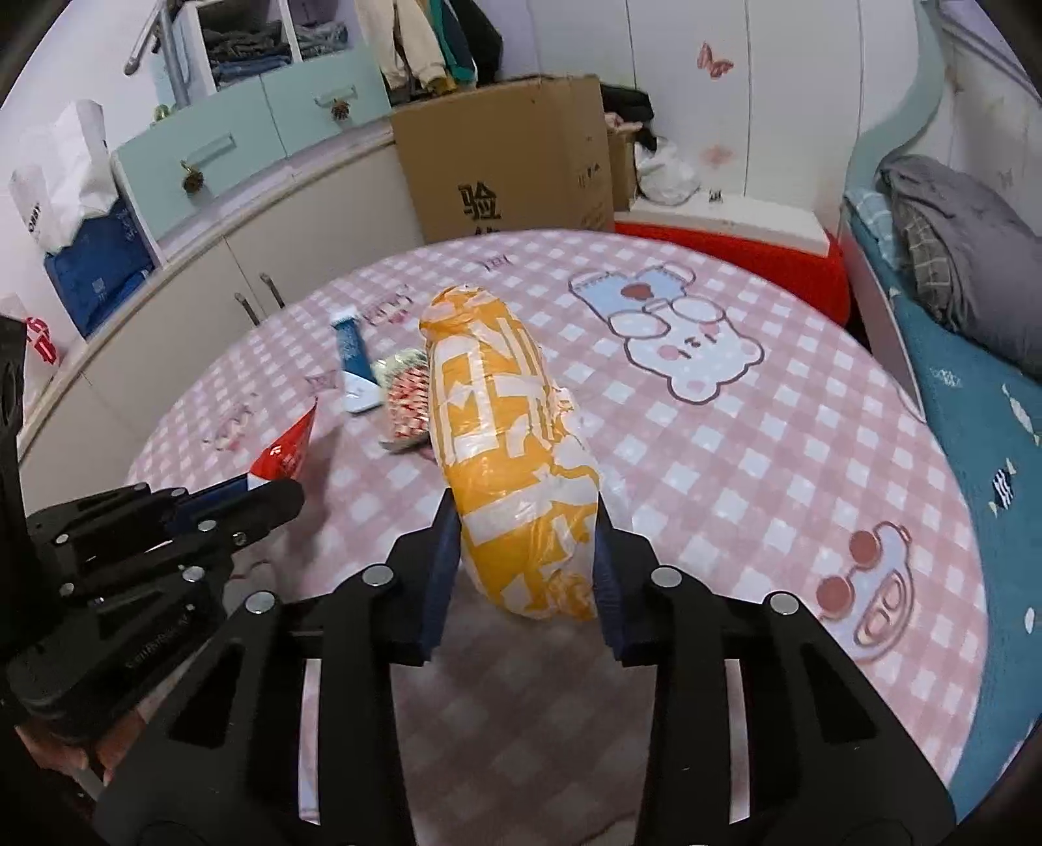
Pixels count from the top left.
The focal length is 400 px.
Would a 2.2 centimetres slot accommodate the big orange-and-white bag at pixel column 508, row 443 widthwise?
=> no
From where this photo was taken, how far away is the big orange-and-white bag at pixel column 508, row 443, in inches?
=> roughly 4.4 inches
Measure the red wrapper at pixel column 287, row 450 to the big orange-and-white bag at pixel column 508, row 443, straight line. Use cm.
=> roughly 10.2 centimetres
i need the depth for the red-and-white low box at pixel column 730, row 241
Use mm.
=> roughly 972 millimetres
